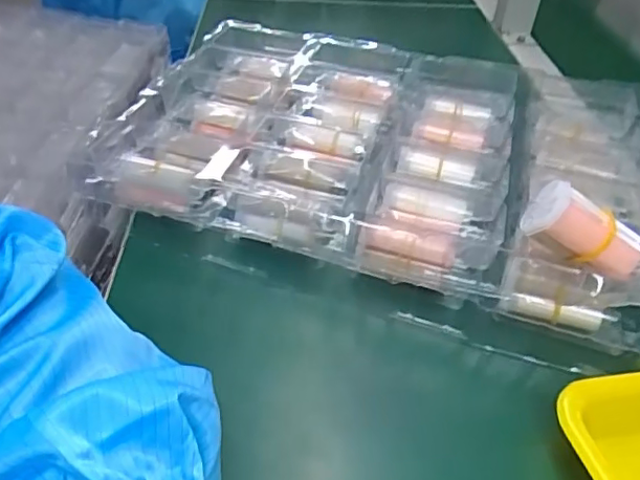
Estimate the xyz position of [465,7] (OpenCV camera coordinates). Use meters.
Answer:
(0.221, -0.354, 0.920)

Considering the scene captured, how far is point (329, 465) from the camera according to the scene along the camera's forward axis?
0.31 m

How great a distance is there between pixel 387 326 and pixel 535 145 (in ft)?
0.76

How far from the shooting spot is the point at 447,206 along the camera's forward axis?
440 mm

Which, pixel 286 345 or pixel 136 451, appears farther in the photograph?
pixel 286 345

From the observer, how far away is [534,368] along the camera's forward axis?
0.37 meters

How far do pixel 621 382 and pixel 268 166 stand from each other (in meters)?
0.28

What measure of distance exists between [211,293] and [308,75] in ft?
0.88

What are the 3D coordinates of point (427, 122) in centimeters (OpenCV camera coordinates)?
(9.5, -10.4, 53.3)

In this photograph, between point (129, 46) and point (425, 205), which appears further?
point (129, 46)

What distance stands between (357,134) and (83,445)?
13.71 inches

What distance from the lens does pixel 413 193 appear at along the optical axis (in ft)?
1.46

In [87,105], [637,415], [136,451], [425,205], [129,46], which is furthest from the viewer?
[129,46]

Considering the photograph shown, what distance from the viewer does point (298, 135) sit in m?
0.49

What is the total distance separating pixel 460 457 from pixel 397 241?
0.470 feet

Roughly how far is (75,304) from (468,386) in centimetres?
23.2

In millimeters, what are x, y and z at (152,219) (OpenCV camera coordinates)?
(-126, -15, 440)

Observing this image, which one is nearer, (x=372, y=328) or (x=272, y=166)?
(x=372, y=328)

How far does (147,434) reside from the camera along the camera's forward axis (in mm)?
240

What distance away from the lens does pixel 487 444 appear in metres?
0.34

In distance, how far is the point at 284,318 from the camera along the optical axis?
39.5cm

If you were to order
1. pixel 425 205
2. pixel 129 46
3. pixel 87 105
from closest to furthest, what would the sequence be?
pixel 425 205 < pixel 87 105 < pixel 129 46

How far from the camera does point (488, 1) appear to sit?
1.02 meters
